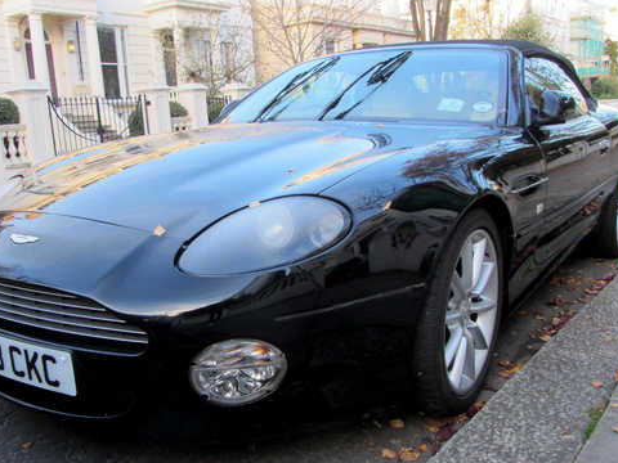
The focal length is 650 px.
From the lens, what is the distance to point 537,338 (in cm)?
318

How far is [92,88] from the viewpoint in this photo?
772 inches

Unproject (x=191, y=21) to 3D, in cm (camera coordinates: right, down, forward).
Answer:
(-401, -716, 2187)

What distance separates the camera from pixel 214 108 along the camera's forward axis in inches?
667

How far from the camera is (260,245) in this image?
1799 mm

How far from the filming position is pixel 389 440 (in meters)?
2.16

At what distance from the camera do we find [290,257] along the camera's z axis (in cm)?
177

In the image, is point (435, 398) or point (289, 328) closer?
point (289, 328)

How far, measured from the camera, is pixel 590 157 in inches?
142

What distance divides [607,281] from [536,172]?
1.69m

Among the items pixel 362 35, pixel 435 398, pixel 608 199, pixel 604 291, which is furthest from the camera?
pixel 362 35

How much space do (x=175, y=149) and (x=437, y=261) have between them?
122cm

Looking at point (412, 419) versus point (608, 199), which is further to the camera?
point (608, 199)

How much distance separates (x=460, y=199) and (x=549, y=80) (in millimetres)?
1942

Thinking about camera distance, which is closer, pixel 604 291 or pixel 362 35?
pixel 604 291

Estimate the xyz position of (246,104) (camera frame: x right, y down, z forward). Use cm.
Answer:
(-36, -72, 368)

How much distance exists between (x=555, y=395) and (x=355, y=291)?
948mm

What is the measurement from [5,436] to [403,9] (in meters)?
39.2

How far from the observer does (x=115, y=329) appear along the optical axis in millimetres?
1727

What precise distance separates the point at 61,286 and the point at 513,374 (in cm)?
174

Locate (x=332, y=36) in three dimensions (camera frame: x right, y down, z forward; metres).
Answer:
(0.78, -6.45, 21.49)

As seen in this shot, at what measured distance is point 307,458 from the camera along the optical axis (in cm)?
205

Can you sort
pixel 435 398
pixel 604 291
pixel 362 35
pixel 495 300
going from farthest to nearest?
pixel 362 35 > pixel 604 291 > pixel 495 300 > pixel 435 398
